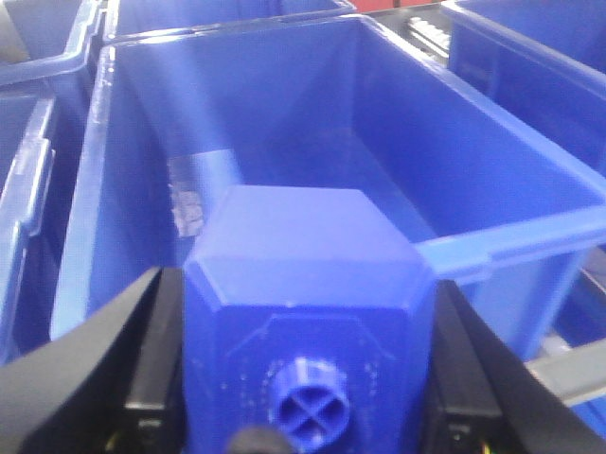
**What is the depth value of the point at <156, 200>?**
564 millimetres

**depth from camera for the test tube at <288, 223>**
I can't spot any test tube.

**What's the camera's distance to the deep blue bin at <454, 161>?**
465 millimetres

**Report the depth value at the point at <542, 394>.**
72 millimetres

